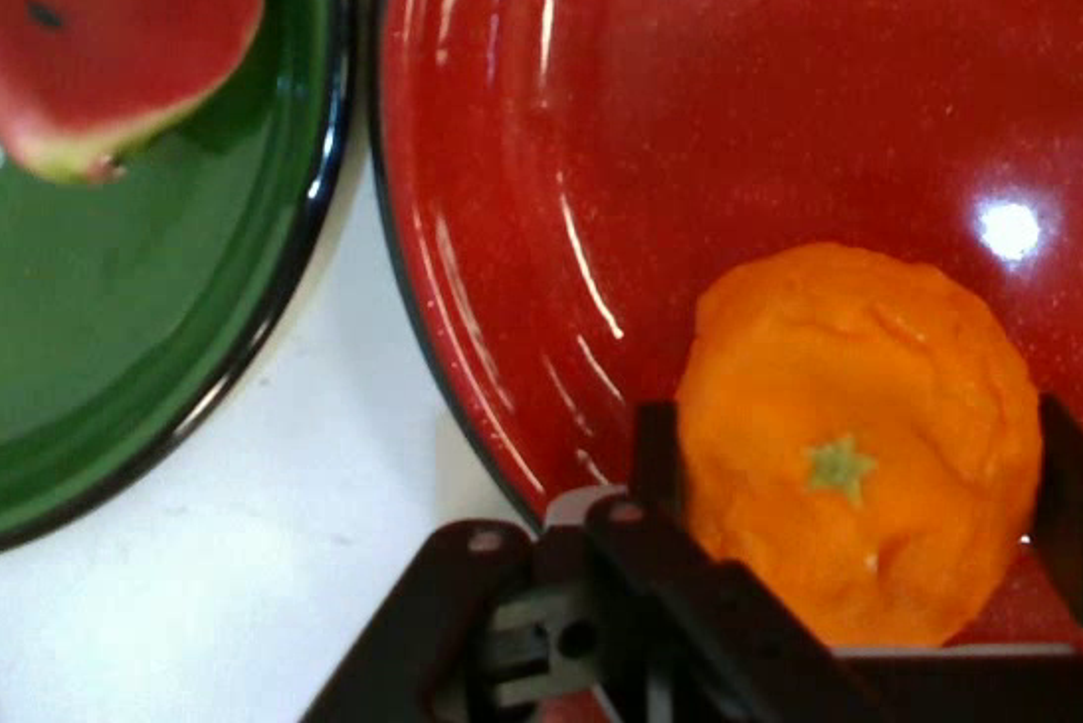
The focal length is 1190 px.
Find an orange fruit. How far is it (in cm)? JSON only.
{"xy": [860, 440], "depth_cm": 16.4}
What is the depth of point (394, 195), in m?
0.232
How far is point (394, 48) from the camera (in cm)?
22.8
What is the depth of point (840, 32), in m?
0.238
